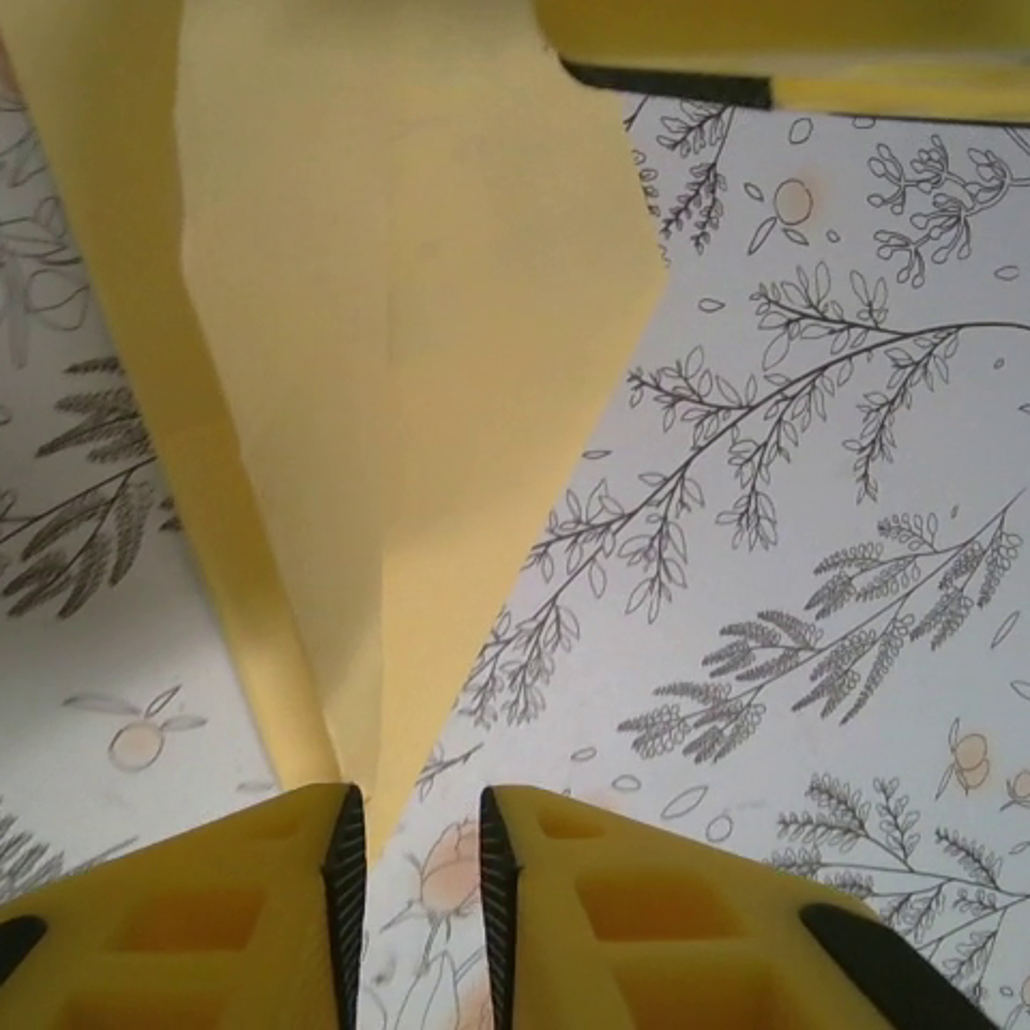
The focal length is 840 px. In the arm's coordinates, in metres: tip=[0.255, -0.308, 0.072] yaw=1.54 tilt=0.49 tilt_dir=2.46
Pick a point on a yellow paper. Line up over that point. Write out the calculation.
Yellow paper: pixel (425, 269)
Where the gripper would land: (322, 692)
Gap right in the picture ~ 0.020 m
Gap up in the picture ~ 0.074 m
Picture right, in the arm's axes = (cos(yaw), sin(yaw)) = (cos(1.54), sin(1.54)) = (0.031, 1.000)
Picture up, in the arm's axes = (-sin(yaw), cos(yaw)) = (-1.000, 0.031)
Move = gap right * picture right + gap up * picture up = 0.020 * (0.031, 1.000) + 0.074 * (-1.000, 0.031) = (-0.073, 0.022) m
New position = tip + move = (0.255, -0.308) + (-0.073, 0.022) = (0.182, -0.286) m
Distance to move = sqrt((-0.073)**2 + 0.022**2) = 0.076 m
Lined up already (within 0.02 m)? 0.076 >= 0.02, so no
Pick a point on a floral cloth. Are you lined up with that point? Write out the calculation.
Floral cloth: pixel (788, 638)
Where the gripper would land: (322, 692)
Gap right in the picture ~ 0.100 m
Gap up in the picture ~ 0.001 m
Picture right, in the arm's axes = (cos(yaw), sin(yaw)) = (cos(1.54), sin(1.54)) = (0.031, 1.000)
Picture up, in the arm's axes = (-sin(yaw), cos(yaw)) = (-1.000, 0.031)
Move = gap right * picture right + gap up * picture up = 0.100 * (0.031, 1.000) + 0.001 * (-1.000, 0.031) = (0.002, 0.100) m
New position = tip + move = (0.255, -0.308) + (0.002, 0.100) = (0.257, -0.208) m
Distance to move = sqrt(0.002**2 + 0.100**2) = 0.100 m
Lined up (within 0.02 m)? 0.100 >= 0.02, so no
